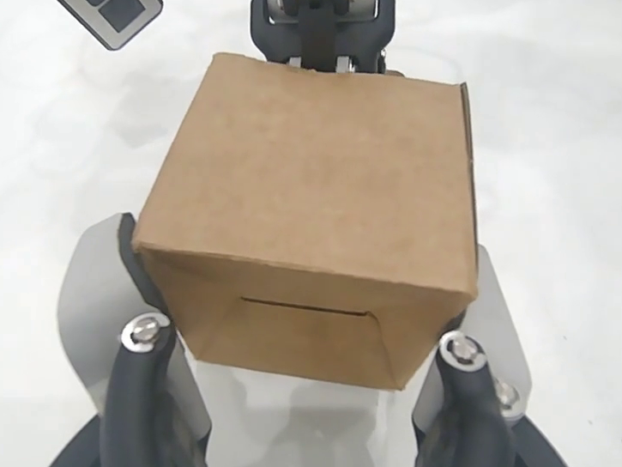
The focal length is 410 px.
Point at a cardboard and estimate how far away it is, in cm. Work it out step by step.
Pixel: (304, 236)
Opposite edges: (147, 200), (476, 244)
Size in the image = sqrt((476 - 147)^2 + (244 - 200)^2) = 332 px
True size ≈ 7.8 cm
Distance = focal length * true size / size in the image = 410 * 7.8 / 332 = 9.6 cm
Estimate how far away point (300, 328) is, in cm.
11.5
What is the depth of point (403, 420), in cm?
15.2
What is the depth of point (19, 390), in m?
0.150
